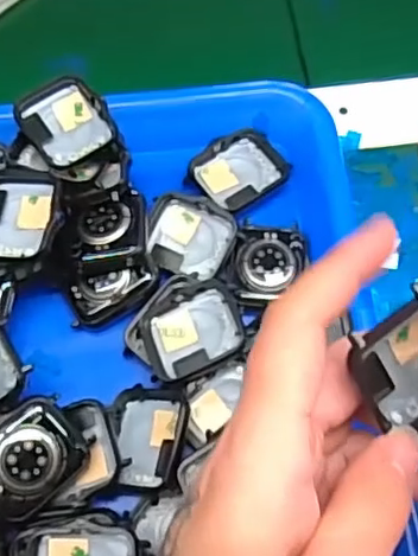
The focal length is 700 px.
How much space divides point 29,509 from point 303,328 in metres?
0.147

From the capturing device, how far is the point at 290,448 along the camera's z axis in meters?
0.175

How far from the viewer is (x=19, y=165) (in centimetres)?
31.7

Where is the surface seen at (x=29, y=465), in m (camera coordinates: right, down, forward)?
(-0.070, 0.073, 0.269)

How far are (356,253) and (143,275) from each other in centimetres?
13.8

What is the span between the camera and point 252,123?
0.352 m

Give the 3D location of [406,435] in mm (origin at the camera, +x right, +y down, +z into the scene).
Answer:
(58, 46, 203)

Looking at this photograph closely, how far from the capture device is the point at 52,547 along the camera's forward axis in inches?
10.46

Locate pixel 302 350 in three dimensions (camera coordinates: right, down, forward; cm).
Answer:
(2.5, 1.9, 18.4)

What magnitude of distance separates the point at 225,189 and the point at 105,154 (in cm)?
6.1

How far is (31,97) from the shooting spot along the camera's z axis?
1.070 ft

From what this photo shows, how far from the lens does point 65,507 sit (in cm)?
27.5

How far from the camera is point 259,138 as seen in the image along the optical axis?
0.352m

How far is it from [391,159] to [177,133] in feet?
0.365

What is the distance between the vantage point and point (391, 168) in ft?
1.175

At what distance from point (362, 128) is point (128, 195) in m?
0.132

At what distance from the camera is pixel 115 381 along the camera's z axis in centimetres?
31.0

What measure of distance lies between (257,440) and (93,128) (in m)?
0.203
